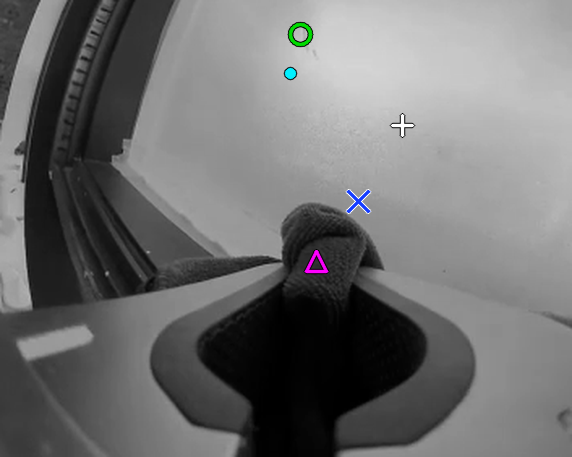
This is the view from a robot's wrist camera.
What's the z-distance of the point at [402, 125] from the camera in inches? approximately 4.0 inches
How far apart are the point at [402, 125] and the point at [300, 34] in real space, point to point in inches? approximately 3.7 inches
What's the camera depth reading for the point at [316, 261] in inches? approximately 3.8 inches
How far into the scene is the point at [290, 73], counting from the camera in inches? approximately 5.2 inches
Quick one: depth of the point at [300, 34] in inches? approximately 4.9 inches
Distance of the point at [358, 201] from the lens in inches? approximately 4.7 inches
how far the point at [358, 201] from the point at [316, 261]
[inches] approximately 1.7 inches
